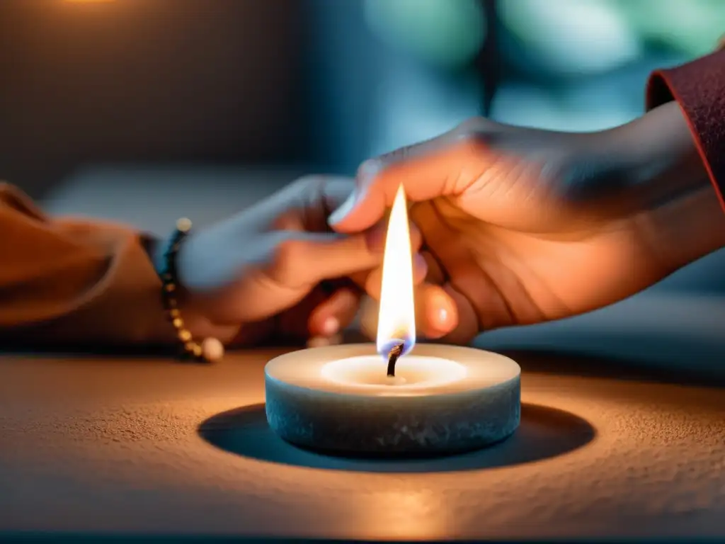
Depth of the beaded bracelet from the viewer (meters)? Answer: 0.599 metres
Check if the lit candle is closer to camera than the surface at (23, 281). Write 1 for yes and 0 for no. Answer: 1
camera to the textured gray holder distance pls
[meters] Answer: 0.403 metres
Is the surface at (485, 199) in front of the surface at (377, 438), as seen from the camera? Write 1 for yes and 0 for no. Answer: 0
Checking: how far is the lit candle located at (393, 382) from the beaded bracelet located at (172, 303) (meters)? Answer: 0.197 metres
Does the surface at (646, 154) fall at a range of less than 0.2 metres from the camera? Write 1 for yes and 0 for no. Answer: 0
The surface at (23, 281) and the textured gray holder located at (393, 413): distance (meters)? Answer: 0.262 metres
